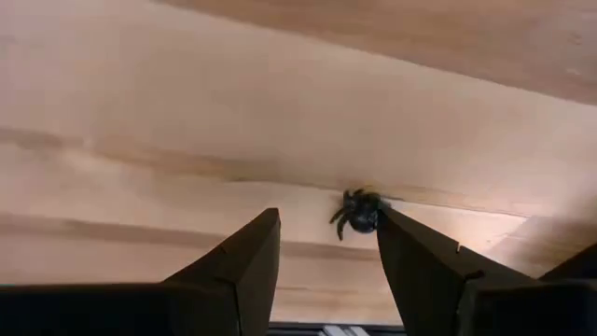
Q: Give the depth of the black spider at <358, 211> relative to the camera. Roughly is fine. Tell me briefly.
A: 114 millimetres or so.
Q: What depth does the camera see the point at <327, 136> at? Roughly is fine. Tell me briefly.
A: About 92 millimetres.
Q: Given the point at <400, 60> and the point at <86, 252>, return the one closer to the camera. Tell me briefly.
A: The point at <400, 60>, it seems.
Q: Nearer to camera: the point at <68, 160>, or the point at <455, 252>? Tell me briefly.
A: The point at <455, 252> is nearer the lens.
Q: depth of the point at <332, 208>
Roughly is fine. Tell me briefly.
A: The point at <332, 208> sits about 117 millimetres away.
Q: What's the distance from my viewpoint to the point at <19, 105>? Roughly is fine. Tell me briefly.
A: Somewhere near 82 millimetres.
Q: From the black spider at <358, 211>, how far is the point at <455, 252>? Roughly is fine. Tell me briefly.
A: roughly 47 millimetres
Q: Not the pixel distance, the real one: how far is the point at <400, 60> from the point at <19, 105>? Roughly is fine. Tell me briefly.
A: Approximately 103 millimetres.
